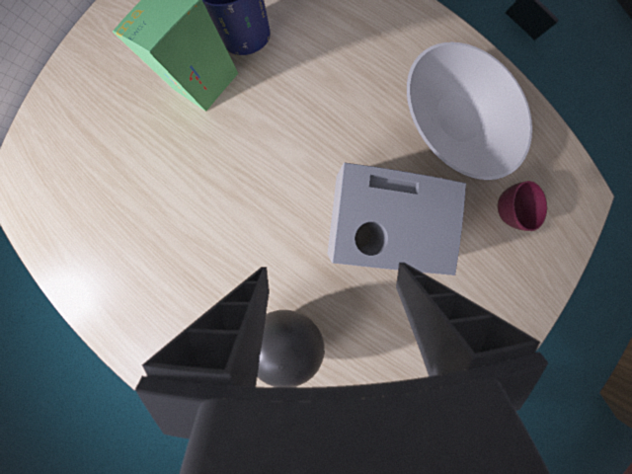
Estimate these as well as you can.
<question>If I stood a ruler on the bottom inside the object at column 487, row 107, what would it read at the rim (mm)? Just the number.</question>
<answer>36</answer>
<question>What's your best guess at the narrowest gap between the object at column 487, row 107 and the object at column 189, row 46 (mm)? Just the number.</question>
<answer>154</answer>
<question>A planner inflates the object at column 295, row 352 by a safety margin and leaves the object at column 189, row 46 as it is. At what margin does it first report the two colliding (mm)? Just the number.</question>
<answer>192</answer>
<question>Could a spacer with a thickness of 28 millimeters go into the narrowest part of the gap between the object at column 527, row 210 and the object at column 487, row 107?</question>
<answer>No</answer>
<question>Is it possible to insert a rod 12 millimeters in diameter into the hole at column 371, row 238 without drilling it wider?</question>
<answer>Yes</answer>
